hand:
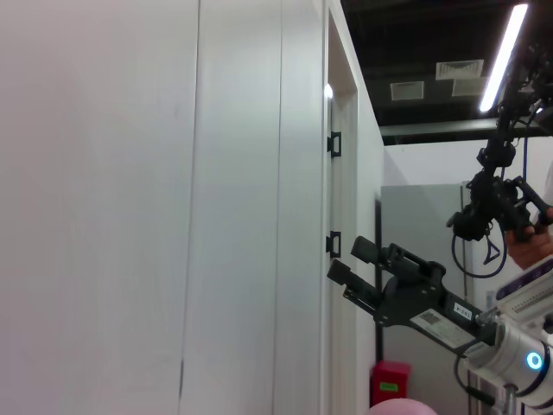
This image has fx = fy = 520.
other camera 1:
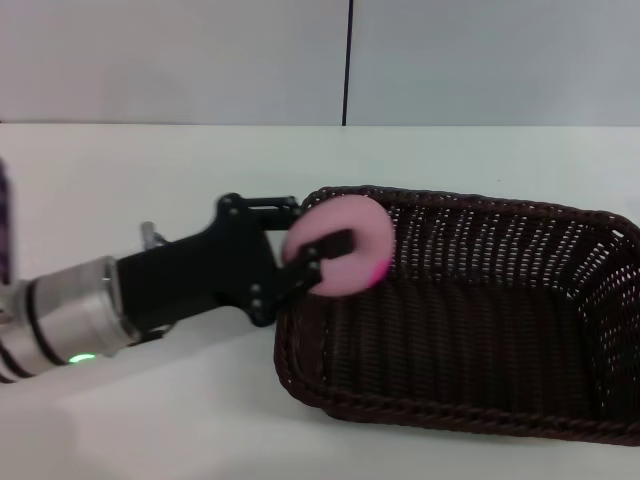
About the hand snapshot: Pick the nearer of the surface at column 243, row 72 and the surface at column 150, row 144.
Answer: The surface at column 150, row 144, by the look of it.
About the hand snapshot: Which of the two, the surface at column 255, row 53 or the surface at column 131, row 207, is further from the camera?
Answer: The surface at column 255, row 53 is further away.
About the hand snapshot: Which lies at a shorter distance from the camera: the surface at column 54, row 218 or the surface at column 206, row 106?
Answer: The surface at column 54, row 218, it seems.
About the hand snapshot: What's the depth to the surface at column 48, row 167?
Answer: Around 31.5cm.
